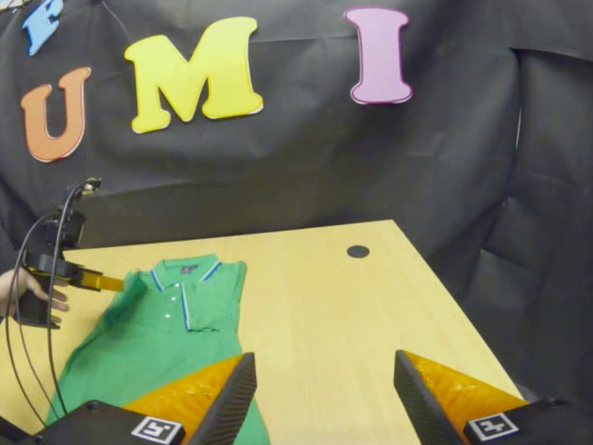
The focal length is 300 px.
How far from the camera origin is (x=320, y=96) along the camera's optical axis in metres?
0.639

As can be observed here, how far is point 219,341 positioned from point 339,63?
71.7cm

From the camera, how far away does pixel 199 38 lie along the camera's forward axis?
1.805 ft

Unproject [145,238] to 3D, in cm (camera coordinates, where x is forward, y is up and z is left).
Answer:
(80.4, -5.1, 46.1)

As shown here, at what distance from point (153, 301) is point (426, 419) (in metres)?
0.607

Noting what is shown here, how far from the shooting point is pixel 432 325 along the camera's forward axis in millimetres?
422

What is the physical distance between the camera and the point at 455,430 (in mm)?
60

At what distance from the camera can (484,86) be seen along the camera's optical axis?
60.7cm

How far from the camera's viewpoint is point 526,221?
671 mm

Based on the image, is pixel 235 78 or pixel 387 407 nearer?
pixel 387 407

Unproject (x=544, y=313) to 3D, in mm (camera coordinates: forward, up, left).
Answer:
(604, -314, -752)

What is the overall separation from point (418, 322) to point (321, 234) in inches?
16.04

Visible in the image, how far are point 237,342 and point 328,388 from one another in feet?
0.569

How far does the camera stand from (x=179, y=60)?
0.573 metres

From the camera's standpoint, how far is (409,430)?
9.99 inches

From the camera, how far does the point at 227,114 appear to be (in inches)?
25.67

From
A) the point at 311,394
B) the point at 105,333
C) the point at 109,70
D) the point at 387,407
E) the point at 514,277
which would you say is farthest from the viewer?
the point at 514,277

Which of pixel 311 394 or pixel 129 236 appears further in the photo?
pixel 129 236

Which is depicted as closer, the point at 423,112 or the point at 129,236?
the point at 423,112

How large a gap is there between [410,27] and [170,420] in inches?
33.93

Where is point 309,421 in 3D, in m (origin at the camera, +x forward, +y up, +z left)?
(0.292, -0.290, -0.010)

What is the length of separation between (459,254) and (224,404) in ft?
3.228

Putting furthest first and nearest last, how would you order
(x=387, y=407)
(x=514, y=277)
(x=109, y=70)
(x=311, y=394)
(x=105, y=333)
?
(x=514, y=277), (x=109, y=70), (x=105, y=333), (x=311, y=394), (x=387, y=407)
